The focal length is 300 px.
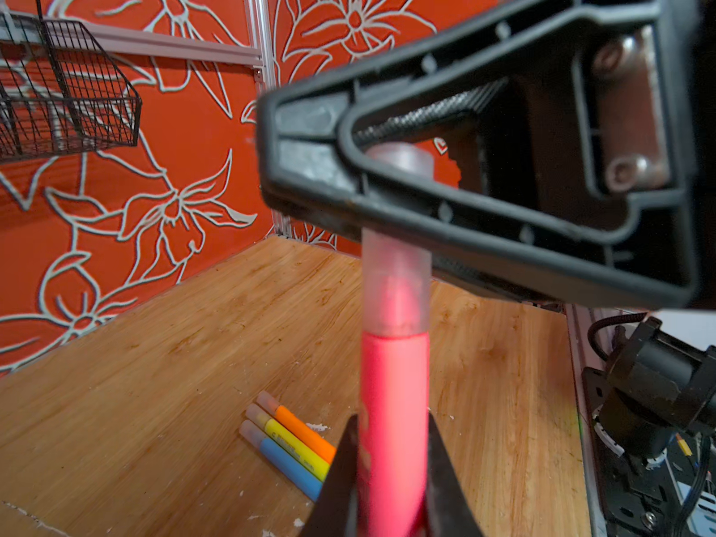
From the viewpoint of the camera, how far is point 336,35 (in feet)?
2.009

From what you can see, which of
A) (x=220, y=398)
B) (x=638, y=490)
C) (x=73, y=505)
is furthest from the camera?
(x=220, y=398)

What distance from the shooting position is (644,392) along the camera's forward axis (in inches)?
10.58

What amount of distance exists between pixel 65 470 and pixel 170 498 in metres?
0.123

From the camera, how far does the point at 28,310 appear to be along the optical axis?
48.8 cm

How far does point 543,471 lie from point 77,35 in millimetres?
766

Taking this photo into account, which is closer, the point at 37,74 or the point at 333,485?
the point at 333,485

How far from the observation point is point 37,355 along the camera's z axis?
0.508 metres

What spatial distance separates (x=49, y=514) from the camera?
31.7 centimetres

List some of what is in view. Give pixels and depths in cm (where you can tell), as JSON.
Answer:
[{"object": "pink pen", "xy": [394, 395], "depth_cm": 5.7}, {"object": "clear pen cap", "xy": [396, 279]}]

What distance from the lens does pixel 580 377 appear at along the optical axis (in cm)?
41.7

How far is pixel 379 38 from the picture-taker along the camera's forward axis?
0.573 metres

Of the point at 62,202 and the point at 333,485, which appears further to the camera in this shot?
the point at 62,202

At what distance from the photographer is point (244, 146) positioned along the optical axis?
2.411 ft

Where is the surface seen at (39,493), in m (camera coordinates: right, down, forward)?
(-0.310, 0.206, 0.332)

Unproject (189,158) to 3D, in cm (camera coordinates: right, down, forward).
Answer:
(-33.6, -20.9, 63.1)

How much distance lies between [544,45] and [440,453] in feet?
0.294

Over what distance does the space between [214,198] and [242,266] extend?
0.506 feet
